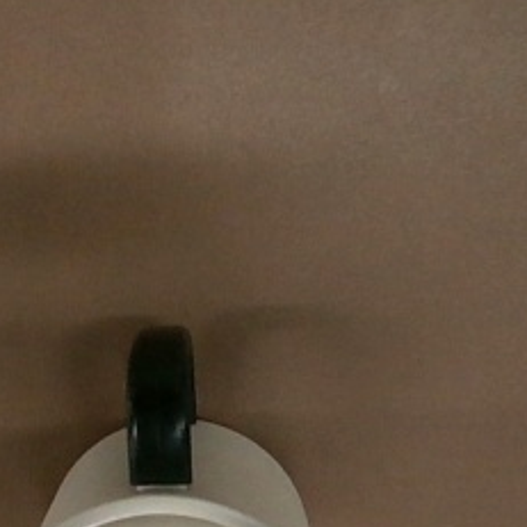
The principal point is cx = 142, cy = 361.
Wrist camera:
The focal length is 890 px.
> What is the camera-relative position of the black loop handle, in inches, with the axes x right, y down, z forward?
[0.2, 0.0, 9.2]
